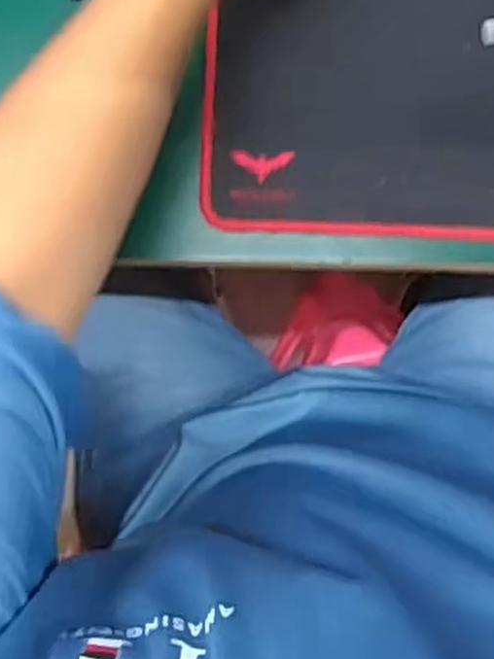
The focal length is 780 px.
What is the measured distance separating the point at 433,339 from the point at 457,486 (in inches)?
8.75

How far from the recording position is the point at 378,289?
1.147 metres

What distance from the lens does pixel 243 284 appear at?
1153mm

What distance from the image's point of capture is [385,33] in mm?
532

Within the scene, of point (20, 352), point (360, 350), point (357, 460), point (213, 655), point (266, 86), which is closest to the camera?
point (213, 655)

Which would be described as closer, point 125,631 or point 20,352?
point 125,631

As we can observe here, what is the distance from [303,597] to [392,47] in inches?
15.22

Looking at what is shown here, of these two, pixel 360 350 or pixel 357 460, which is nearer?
pixel 357 460

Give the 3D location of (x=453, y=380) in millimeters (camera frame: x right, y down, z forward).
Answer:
(153, 36, 602)

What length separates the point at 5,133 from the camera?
1.163 ft

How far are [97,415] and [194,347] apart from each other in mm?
101

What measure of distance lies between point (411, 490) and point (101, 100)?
0.248 metres

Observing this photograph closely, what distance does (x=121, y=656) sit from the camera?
27.8cm

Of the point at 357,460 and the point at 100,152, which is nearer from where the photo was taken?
the point at 100,152

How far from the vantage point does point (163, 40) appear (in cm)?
36.2

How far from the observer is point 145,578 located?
0.332 meters

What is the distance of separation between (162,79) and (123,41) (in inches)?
1.12

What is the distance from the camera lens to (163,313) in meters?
0.675

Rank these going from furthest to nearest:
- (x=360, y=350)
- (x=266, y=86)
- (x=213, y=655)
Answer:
(x=360, y=350)
(x=266, y=86)
(x=213, y=655)

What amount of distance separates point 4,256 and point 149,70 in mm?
113

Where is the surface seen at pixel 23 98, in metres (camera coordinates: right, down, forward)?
(-0.106, -0.110, 0.355)

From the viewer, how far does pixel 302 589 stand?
0.306 meters

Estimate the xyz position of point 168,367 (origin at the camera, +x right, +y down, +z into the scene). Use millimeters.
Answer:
(-67, 31, 670)
